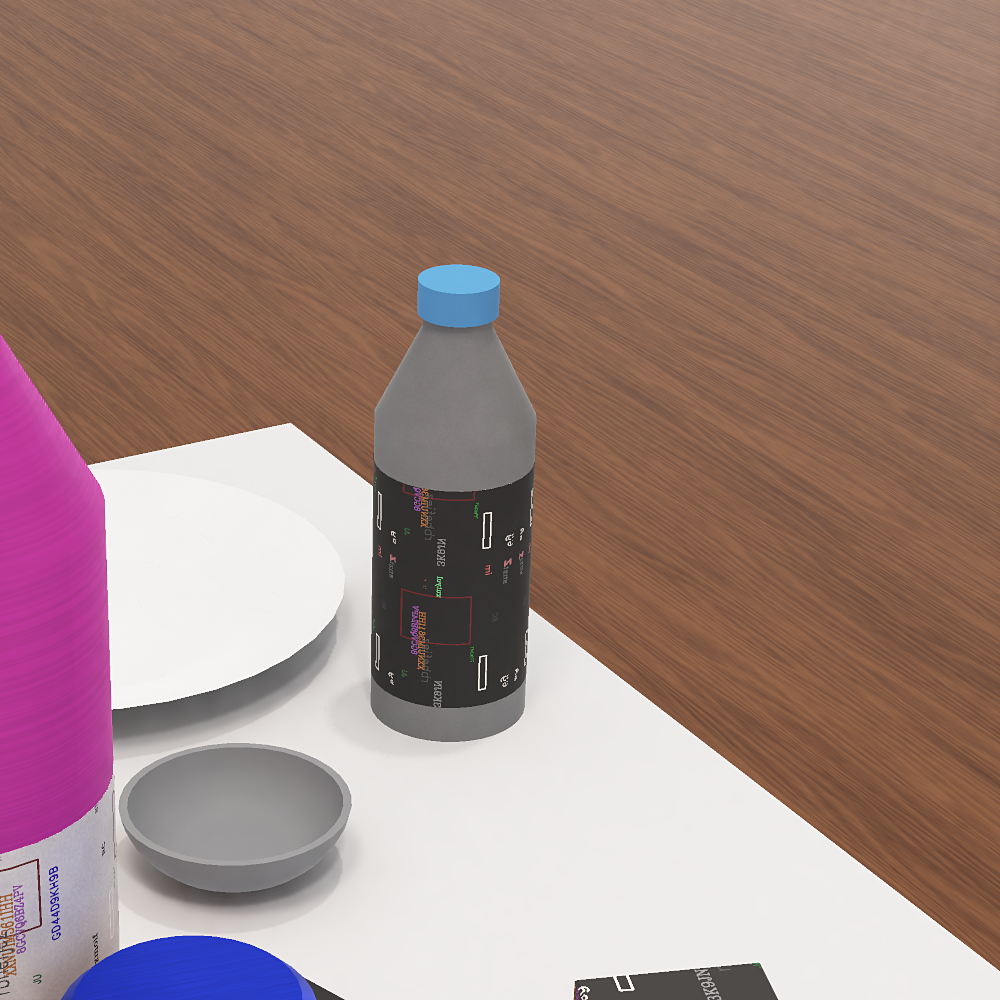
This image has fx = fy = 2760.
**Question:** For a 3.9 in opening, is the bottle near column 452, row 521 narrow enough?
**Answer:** Yes.

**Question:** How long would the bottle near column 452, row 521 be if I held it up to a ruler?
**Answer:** 7.2 in.

